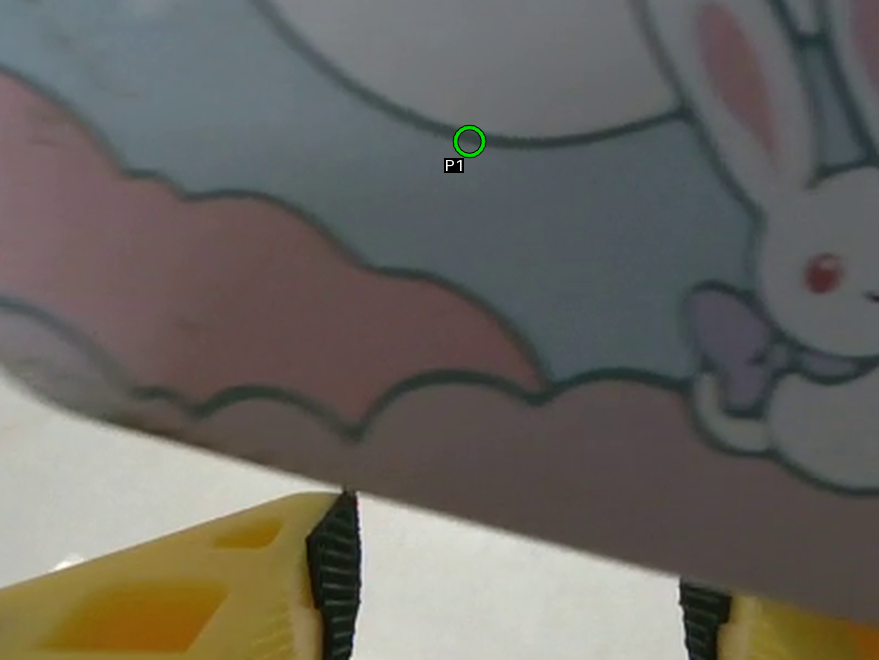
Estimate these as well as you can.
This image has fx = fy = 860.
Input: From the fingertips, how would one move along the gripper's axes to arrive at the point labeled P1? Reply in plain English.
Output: I can touch the point labeled P1 with my fingertips by moving 0.3 centimeters to the left, 5.4 centimeters up and 2.1 centimeters back.
